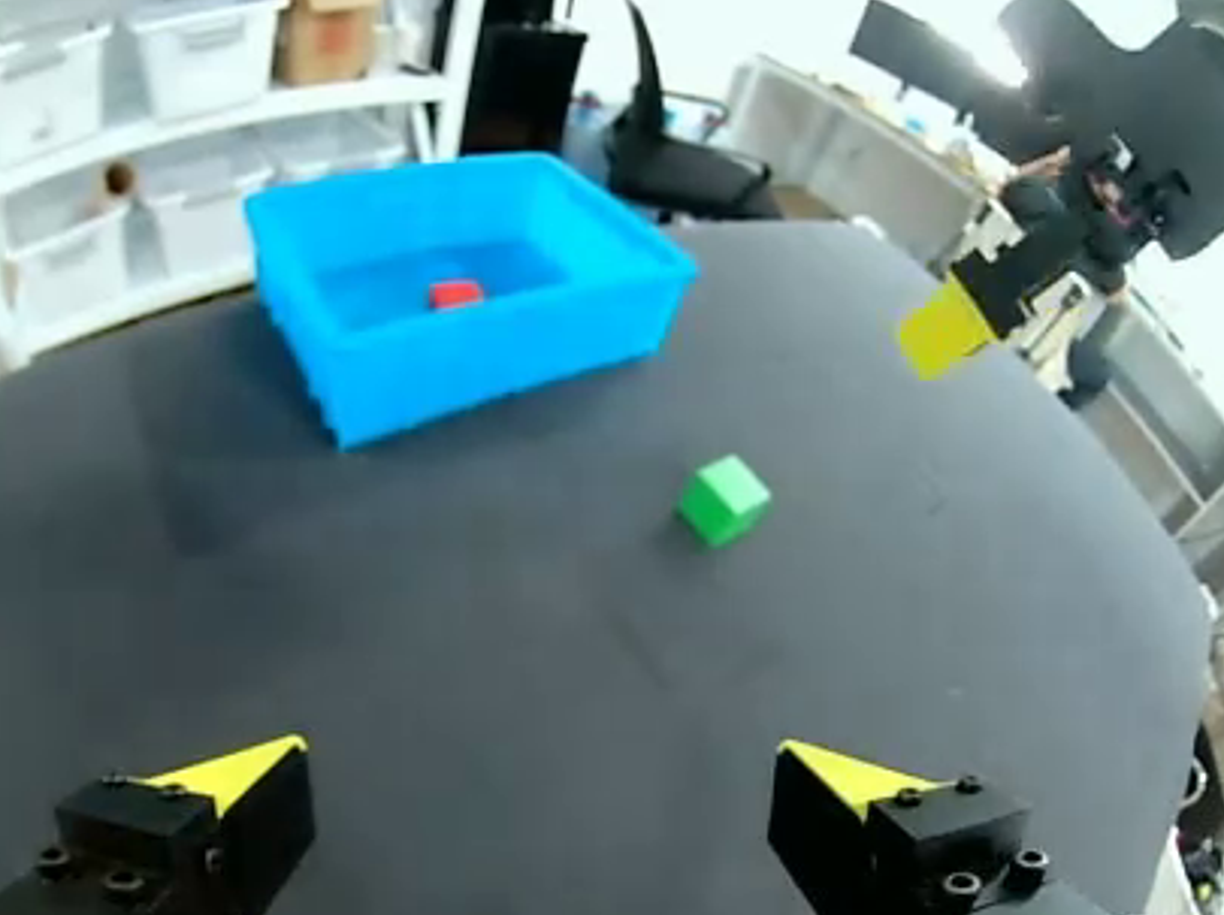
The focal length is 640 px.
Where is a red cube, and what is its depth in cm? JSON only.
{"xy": [448, 291], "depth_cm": 35.4}
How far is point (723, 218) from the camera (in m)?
1.411
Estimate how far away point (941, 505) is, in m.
0.389
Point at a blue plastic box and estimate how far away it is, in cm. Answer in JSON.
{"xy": [370, 227], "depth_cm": 38.2}
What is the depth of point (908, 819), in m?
0.067
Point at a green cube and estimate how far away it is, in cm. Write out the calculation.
Pixel: (726, 499)
Endpoints: (694, 525), (754, 474)
Size in pixels = sqrt((754 - 694)**2 + (525 - 474)**2) = 79 px
Physical size ~ 4.1 cm
Depth = focal length * physical size / size in pixels = 640 * 4.1 / 79 = 33.2 cm
